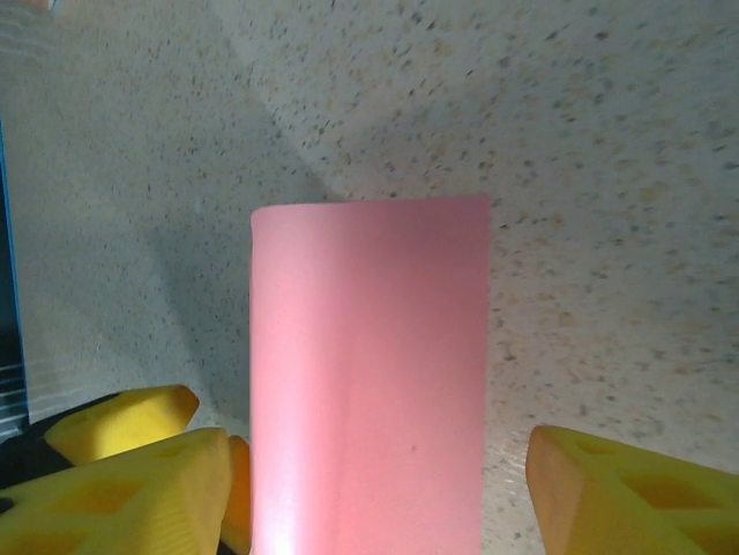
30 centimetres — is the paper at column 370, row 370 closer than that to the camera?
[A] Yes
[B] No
[A]
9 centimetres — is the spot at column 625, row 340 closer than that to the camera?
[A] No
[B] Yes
[A]
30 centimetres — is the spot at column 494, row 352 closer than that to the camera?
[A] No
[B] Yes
[B]
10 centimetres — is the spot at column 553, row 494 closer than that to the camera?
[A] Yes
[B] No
[A]
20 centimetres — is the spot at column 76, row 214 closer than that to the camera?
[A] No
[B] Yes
[A]
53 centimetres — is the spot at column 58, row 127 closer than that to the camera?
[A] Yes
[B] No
[A]
